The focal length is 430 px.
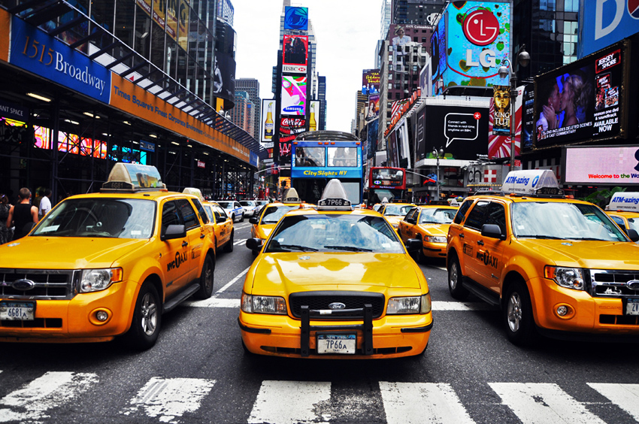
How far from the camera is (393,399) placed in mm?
3652

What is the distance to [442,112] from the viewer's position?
69.4 m

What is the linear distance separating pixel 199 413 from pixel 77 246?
97.7 inches

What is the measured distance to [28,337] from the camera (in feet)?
13.4

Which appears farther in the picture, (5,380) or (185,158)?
(185,158)

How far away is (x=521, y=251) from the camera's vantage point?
5219 millimetres

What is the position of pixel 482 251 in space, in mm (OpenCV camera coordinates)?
(2462, 597, 6516)

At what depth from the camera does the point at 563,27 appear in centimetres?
6881

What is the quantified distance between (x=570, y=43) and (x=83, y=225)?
82.1 m

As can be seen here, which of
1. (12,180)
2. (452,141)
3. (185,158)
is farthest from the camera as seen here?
(452,141)

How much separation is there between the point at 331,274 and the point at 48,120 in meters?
20.0

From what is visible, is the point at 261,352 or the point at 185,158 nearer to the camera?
the point at 261,352

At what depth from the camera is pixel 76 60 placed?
43.4 feet

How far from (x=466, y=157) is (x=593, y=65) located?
41582mm

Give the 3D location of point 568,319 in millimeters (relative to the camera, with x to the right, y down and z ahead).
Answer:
(2570, 1105, 4441)

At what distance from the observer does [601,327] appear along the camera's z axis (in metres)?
4.38

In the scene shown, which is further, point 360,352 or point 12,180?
point 12,180

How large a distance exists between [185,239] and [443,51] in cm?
7548

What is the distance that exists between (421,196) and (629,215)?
6801 centimetres

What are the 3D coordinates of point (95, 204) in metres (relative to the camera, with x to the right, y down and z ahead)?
(-2.95, -0.09, 5.66)

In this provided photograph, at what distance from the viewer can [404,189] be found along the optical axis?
28.7 meters

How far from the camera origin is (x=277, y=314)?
12.6ft

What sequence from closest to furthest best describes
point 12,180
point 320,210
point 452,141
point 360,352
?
point 360,352
point 320,210
point 12,180
point 452,141
